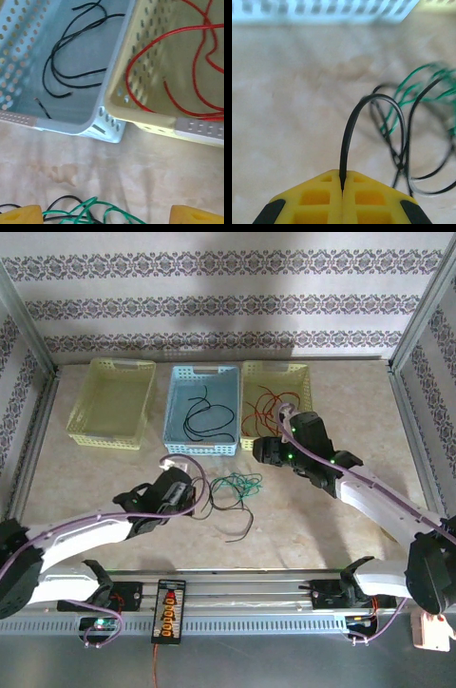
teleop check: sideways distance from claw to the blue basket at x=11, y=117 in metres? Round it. Left by 0.10 metres.
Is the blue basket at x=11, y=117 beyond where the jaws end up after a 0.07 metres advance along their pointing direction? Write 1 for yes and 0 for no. 1
